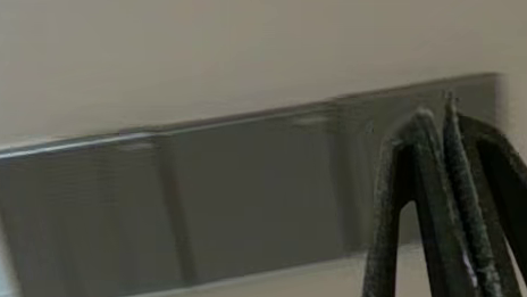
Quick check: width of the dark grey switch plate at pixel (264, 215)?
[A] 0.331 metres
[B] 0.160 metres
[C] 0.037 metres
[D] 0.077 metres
[D] 0.077 metres
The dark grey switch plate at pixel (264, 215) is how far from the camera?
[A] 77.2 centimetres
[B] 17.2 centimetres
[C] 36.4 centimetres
[C] 36.4 centimetres
